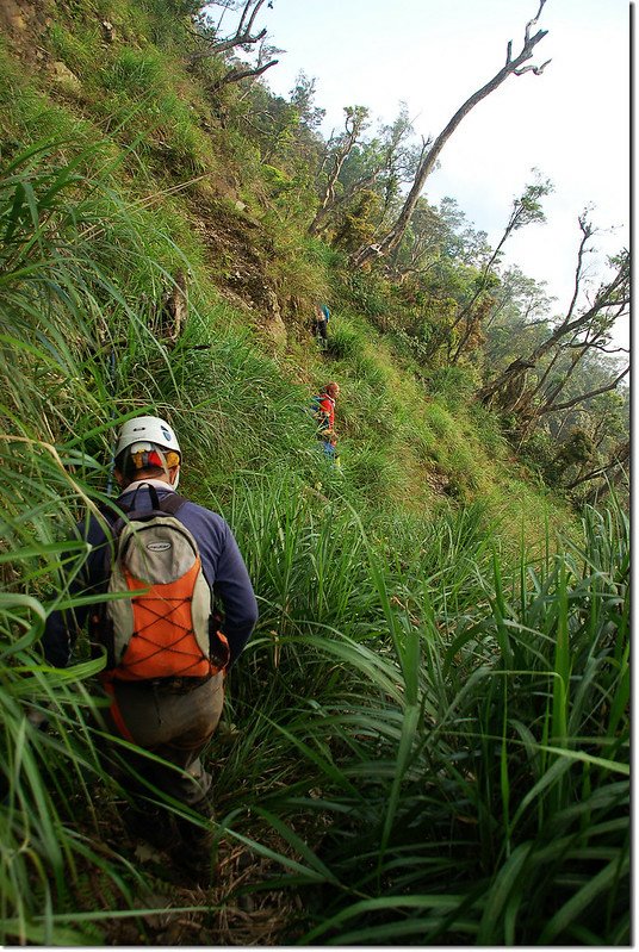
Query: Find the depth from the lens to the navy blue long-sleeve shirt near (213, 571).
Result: 5.5ft
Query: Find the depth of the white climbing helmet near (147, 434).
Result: 5.7ft
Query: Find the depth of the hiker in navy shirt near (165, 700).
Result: 4.6ft
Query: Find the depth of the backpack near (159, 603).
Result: 4.5ft
